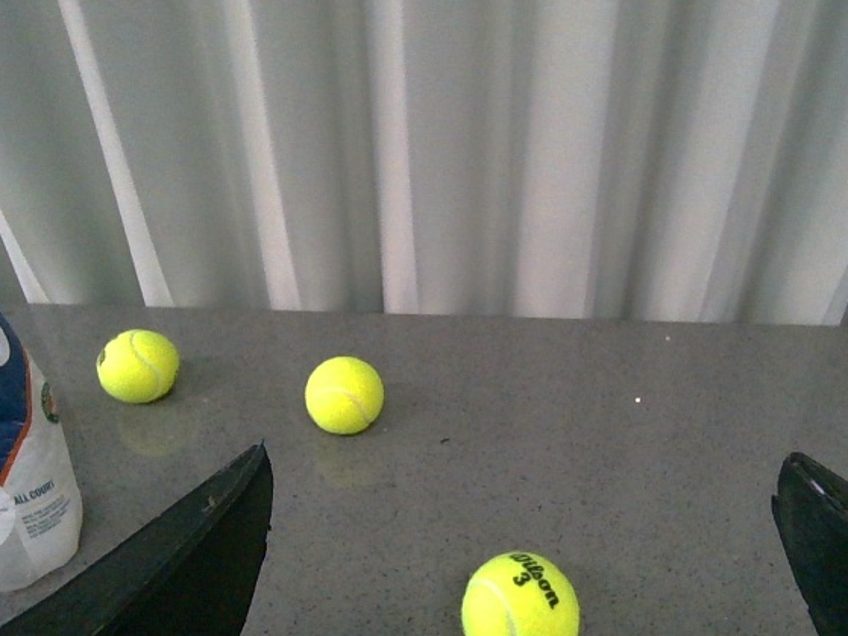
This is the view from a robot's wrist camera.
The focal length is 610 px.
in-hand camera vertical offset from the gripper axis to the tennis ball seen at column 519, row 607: Down: 216 millimetres
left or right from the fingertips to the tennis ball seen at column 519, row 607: Right
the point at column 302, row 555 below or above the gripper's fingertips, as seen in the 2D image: Below
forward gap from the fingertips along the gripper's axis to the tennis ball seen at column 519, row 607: 126 millimetres
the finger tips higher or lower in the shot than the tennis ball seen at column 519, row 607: Higher
